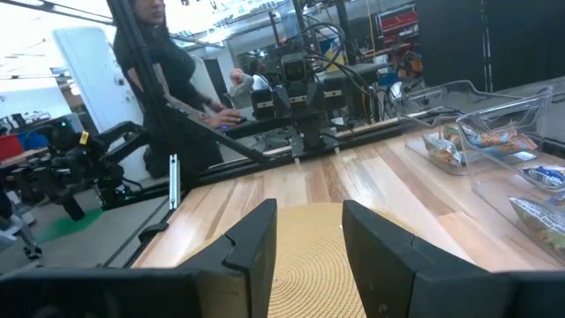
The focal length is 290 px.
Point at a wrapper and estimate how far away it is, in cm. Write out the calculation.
Location: (444, 154)
Edge pixels: (438, 161), (445, 139)
Size in the image = √((445 - 438)² + (161 - 139)²) = 23 px
Real size ≈ 4.2 cm
Distance = focal length × real size / size in the image = 290 × 4.2 / 23 = 53.0 cm
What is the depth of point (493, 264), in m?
0.296
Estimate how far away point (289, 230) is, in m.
0.465
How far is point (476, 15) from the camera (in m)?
3.487
